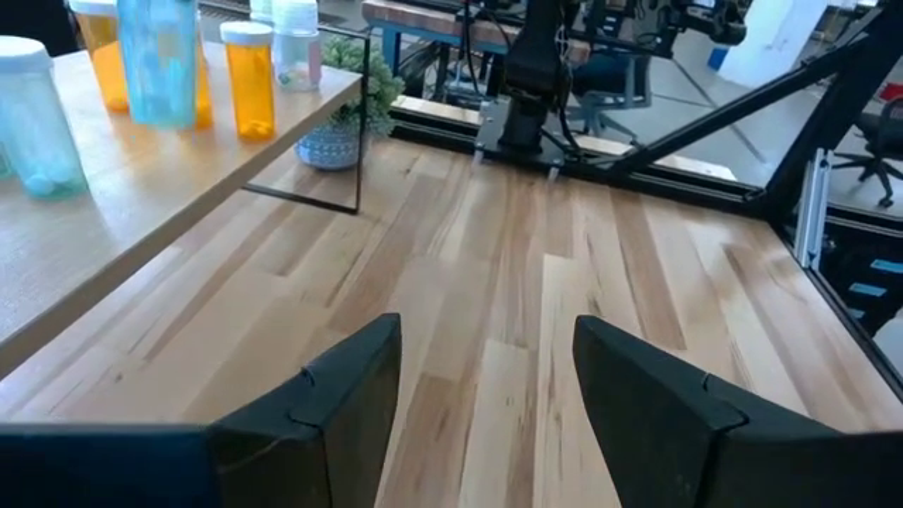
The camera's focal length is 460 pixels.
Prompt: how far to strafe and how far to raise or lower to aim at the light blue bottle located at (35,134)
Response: left: 18.7 cm, then up: 3.9 cm

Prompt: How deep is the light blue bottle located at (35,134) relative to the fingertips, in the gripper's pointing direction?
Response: 10.0 cm

